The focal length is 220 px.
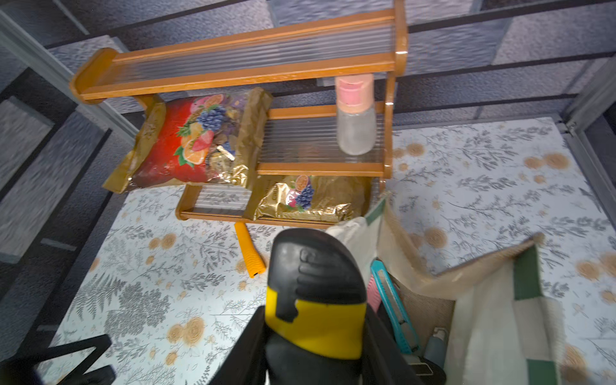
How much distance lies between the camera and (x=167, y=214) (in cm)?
57.7

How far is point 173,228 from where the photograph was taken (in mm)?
551

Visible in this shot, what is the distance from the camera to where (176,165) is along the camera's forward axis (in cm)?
36.1

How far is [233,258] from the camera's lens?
1.581 ft

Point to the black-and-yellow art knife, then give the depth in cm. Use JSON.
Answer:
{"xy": [313, 267], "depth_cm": 7.6}

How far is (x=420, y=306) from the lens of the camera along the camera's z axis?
373 mm

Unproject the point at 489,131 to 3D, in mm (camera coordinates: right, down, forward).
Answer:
(421, -139, 508)

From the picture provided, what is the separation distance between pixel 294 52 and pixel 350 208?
0.265 metres

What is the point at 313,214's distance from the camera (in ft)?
1.461

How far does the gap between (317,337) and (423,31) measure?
52.3 cm

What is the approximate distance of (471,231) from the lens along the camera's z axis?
0.416 m

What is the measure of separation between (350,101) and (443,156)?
337mm

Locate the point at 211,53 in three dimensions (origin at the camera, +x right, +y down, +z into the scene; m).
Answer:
(-0.155, -0.205, 0.334)

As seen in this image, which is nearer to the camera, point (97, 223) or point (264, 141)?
point (264, 141)

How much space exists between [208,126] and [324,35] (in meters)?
0.234

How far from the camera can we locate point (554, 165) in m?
0.443

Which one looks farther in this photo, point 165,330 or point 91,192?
point 91,192

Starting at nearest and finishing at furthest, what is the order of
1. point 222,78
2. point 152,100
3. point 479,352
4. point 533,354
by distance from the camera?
1. point 533,354
2. point 479,352
3. point 222,78
4. point 152,100
